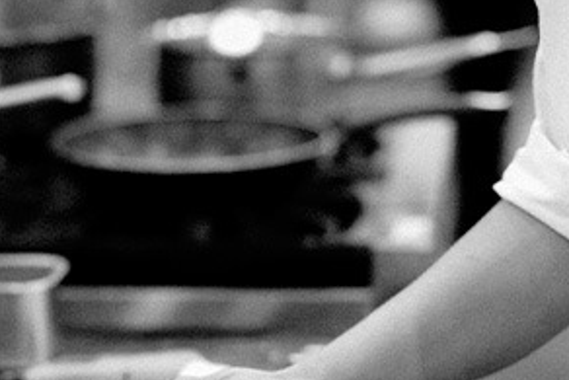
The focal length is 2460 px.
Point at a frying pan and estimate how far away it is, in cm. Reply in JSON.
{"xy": [227, 147], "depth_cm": 221.5}
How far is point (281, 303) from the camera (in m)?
1.973
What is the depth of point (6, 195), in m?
2.131
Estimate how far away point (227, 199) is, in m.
2.025
